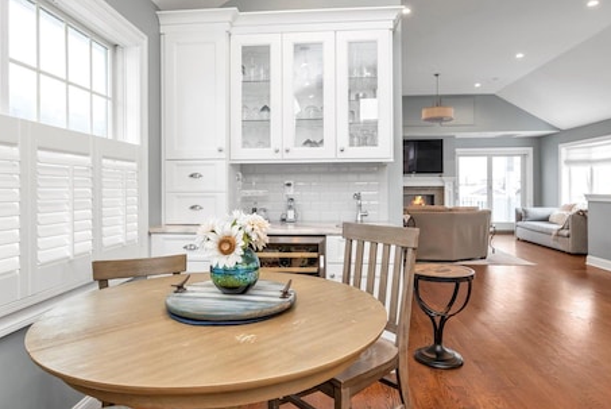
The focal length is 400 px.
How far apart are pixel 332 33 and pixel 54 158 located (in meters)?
2.03

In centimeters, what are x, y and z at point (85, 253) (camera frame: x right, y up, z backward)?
(-111, -24, -201)

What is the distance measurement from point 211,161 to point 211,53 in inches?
32.0

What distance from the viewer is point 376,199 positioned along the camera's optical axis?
10.6 ft

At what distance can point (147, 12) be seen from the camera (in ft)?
9.01

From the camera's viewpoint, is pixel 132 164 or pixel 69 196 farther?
pixel 132 164

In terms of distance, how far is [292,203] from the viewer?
3.28 metres

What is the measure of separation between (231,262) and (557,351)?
2.62 m

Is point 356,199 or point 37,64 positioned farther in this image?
point 356,199

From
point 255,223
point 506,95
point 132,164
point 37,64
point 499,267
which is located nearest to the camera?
point 255,223

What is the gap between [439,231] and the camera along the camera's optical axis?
5.96 m

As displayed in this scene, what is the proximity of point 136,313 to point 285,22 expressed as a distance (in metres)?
2.38

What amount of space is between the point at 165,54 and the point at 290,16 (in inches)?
38.8

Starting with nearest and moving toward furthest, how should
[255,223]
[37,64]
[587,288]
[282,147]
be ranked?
1. [255,223]
2. [37,64]
3. [282,147]
4. [587,288]

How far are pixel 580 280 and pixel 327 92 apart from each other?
13.3ft

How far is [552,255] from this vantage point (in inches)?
257

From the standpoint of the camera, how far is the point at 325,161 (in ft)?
9.77

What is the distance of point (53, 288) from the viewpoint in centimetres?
179

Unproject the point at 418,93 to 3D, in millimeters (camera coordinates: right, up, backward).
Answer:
(2483, 2444, -8654)

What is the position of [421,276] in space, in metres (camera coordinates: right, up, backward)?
(0.76, -0.46, -2.68)

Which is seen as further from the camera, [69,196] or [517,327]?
[517,327]

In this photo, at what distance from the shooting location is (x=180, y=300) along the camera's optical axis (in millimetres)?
1336

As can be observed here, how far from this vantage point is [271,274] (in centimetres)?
184
